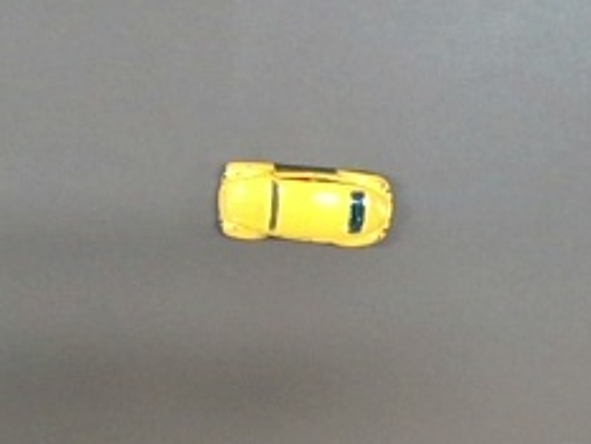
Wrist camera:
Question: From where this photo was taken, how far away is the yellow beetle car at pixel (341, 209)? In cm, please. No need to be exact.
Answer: Estimated at 58 cm.

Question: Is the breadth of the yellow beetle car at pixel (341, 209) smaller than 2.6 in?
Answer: Yes

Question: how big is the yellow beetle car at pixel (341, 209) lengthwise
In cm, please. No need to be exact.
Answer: Estimated 10 cm.

